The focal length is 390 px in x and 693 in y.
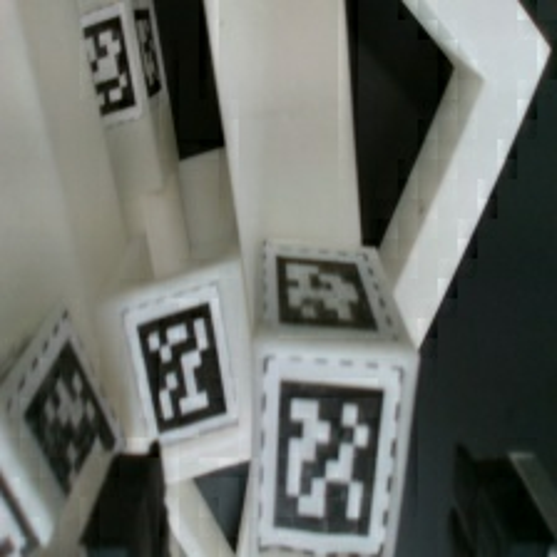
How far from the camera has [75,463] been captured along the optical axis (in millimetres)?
95

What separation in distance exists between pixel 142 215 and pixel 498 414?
0.20 m

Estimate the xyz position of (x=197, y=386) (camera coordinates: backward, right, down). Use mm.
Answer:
(-111, -24, 18)

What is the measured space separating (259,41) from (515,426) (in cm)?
20.9

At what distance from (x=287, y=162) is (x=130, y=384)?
0.187ft

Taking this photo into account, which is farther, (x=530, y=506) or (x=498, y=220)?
(x=498, y=220)

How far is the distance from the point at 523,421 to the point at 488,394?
2.4 centimetres

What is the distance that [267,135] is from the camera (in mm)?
93

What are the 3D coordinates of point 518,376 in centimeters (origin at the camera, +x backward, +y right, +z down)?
(-21.9, 13.1, 3.2)

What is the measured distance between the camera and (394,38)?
0.597 ft

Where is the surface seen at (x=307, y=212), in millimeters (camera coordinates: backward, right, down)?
(-96, 6, -9)

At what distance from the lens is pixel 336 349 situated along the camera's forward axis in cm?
7.0

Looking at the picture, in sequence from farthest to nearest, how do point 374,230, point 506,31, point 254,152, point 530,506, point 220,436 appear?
point 374,230 > point 506,31 > point 220,436 > point 254,152 > point 530,506

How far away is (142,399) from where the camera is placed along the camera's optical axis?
0.11 meters

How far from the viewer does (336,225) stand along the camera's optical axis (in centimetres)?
9.7

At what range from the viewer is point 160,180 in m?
0.16

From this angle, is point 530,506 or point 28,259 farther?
point 28,259

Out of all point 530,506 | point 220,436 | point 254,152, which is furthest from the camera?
point 220,436

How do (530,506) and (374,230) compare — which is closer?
(530,506)

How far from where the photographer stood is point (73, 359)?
10.1 centimetres

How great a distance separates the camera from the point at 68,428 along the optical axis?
9.5 centimetres

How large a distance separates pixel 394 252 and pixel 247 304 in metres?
0.10
